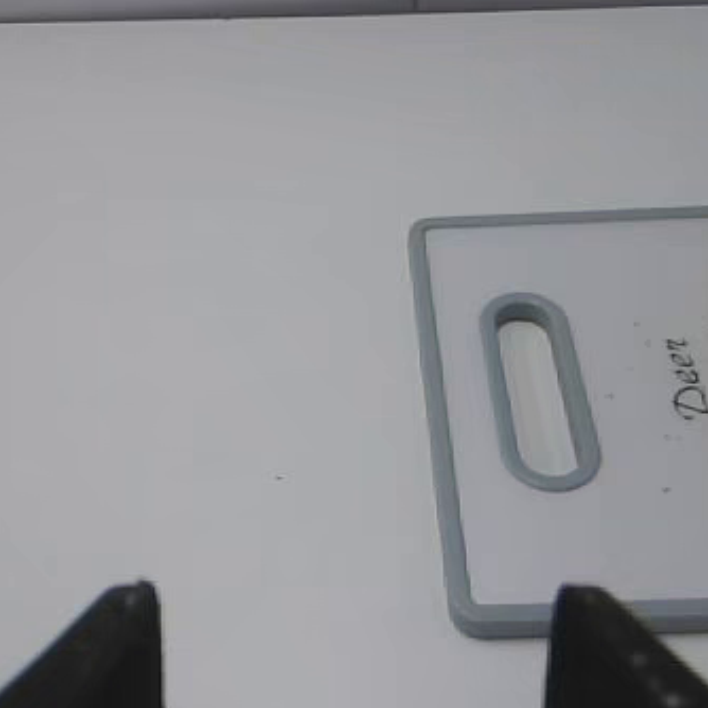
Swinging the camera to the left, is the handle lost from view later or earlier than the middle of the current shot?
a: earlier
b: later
a
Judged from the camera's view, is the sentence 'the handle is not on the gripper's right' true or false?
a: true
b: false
b
